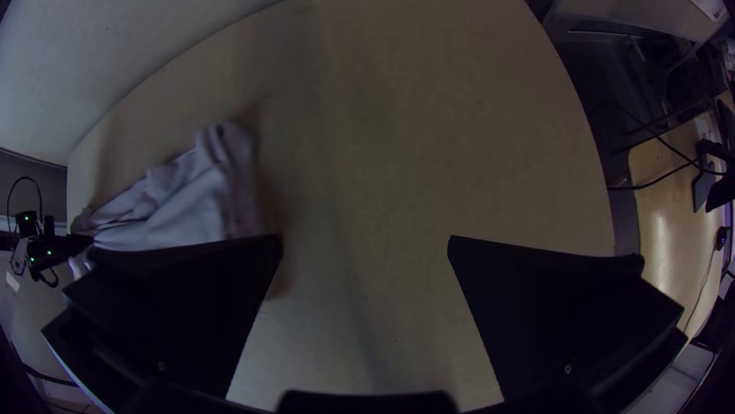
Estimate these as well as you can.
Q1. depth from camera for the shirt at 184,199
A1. Roughly 275mm from the viewpoint.

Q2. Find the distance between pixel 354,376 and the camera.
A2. Roughly 232mm from the viewpoint.

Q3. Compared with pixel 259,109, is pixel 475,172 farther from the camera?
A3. No.

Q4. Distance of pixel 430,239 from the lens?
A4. The camera is 247mm from pixel 430,239.

